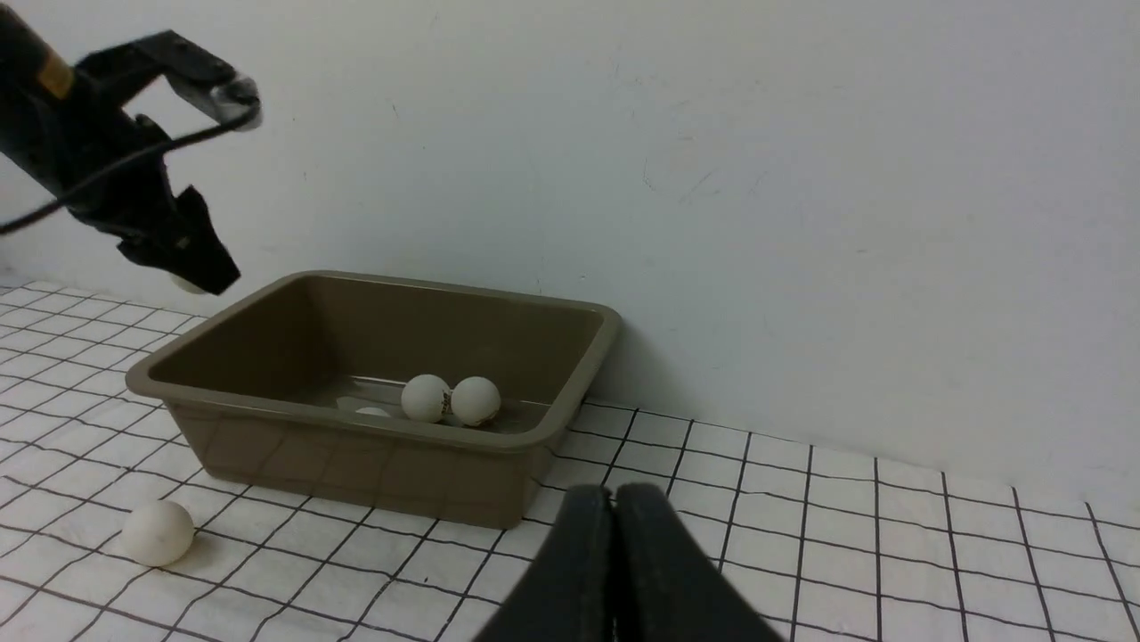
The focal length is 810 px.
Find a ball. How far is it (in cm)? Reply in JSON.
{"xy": [476, 399], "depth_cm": 63.9}
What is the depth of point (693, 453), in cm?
63.8
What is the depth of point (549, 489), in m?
0.592
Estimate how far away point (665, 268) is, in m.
0.638
